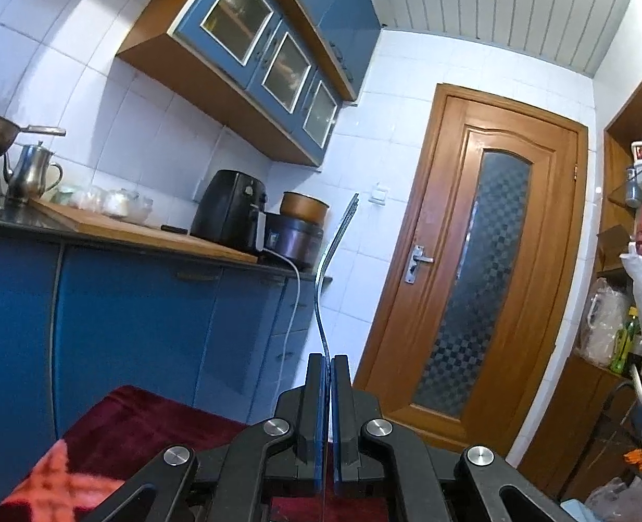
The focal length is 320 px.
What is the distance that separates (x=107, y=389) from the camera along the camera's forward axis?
54.3 cm

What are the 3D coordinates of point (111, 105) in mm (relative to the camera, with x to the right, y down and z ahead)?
(-695, -524, 807)

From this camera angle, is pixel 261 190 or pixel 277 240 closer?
pixel 261 190

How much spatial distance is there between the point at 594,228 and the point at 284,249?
1464 mm

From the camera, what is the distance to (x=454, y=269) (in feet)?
4.490

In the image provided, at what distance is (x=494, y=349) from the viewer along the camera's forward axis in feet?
4.131

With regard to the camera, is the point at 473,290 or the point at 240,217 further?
the point at 473,290

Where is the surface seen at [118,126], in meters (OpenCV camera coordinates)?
(-0.688, -0.466, 0.865)

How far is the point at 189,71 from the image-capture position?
838 millimetres

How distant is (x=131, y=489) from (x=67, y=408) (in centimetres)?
66.0

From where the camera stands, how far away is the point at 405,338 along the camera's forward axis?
1.408 metres

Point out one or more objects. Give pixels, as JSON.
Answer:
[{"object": "metal fork", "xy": [341, 231]}]

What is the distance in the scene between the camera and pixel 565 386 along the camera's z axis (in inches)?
37.02

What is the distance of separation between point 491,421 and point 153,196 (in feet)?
5.762

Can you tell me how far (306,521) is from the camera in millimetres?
251

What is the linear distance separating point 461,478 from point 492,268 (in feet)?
4.768

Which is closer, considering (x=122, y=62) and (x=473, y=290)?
(x=122, y=62)

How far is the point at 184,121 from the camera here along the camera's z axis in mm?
1119
